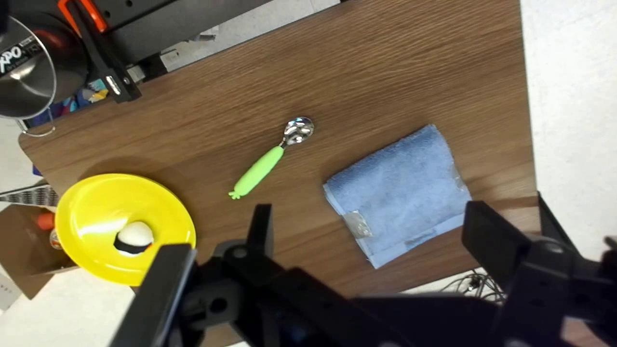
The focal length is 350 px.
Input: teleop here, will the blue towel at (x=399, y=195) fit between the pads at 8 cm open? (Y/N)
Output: N
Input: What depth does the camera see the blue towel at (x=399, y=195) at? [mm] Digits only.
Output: 486
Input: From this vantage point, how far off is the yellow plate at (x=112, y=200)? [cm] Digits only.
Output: 48.1
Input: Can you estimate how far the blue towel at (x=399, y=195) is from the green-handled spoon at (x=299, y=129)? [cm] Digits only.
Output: 16.6
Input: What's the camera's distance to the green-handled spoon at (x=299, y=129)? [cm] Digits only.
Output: 45.0
